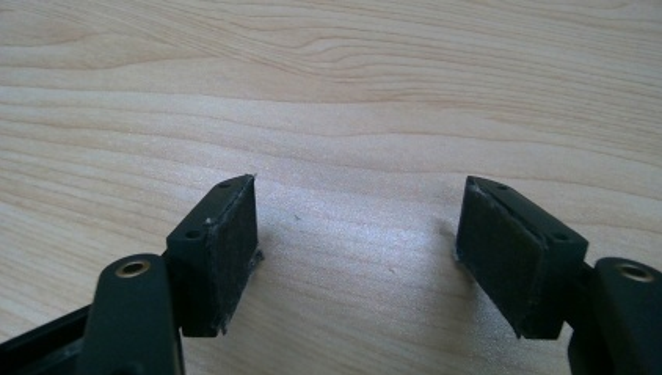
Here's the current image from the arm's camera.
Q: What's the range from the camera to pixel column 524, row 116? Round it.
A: 13 cm
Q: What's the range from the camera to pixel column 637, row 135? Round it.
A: 12 cm
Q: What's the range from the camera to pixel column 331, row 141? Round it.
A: 12 cm
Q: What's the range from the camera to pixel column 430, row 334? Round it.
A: 9 cm
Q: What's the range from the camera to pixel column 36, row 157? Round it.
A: 12 cm
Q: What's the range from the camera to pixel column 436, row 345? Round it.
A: 9 cm
